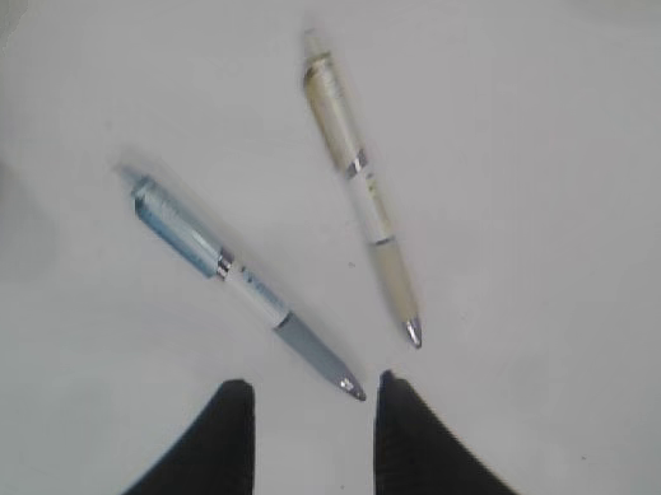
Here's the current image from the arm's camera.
Sighting down the gripper, is the cream pen near (359,187) within 0.97 centimeters of that line? (Y/N)
N
Sighting down the gripper, is the blue pen near (241,283) within 3 centimeters of that line? (Y/N)
N
